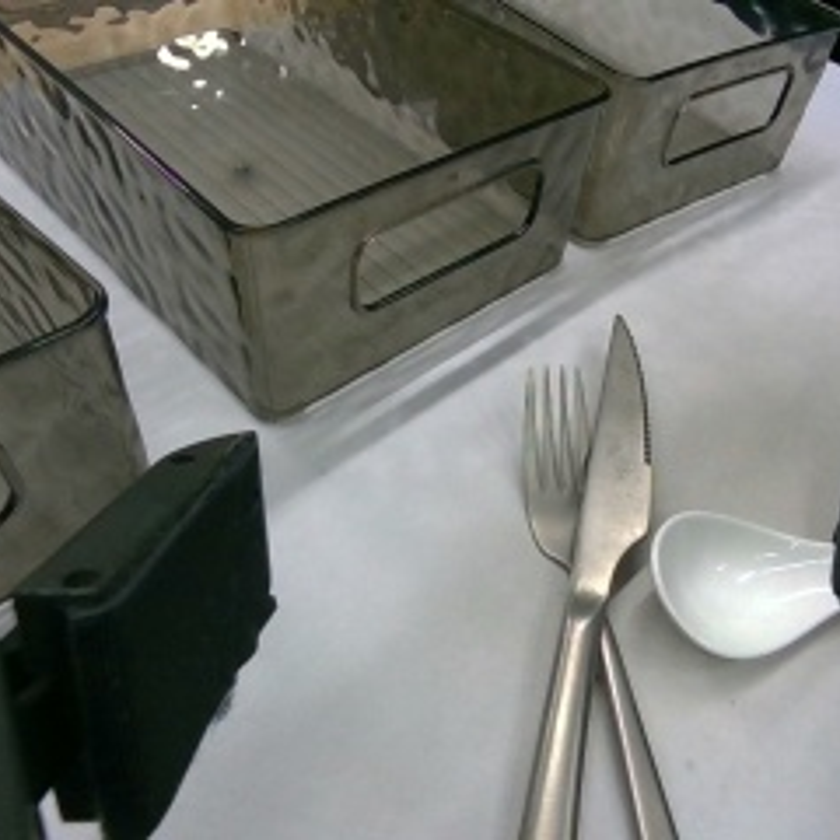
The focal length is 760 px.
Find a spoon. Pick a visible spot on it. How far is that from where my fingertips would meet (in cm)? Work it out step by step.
Where the fingertips would meet: at (558, 471), depth ≈ 11.4 cm
Spoon: at (743, 586), depth ≈ 22.5 cm
Ahead = object depth - fingertip depth = 22.5 - 11.4 = 11.1 cm
Right of the fingertips ≈ 6.4 cm
Down from the fingertips ≈ 4.2 cm
Distance = √(ahead² + right² + down²) = √(11.1² + 6.4² + 4.2²) = 13.5 cm
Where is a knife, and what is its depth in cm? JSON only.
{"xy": [621, 463], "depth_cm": 23.9}
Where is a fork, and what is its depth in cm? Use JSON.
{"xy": [558, 428], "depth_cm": 26.3}
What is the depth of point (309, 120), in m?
0.37
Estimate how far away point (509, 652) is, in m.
0.21
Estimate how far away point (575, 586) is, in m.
0.21
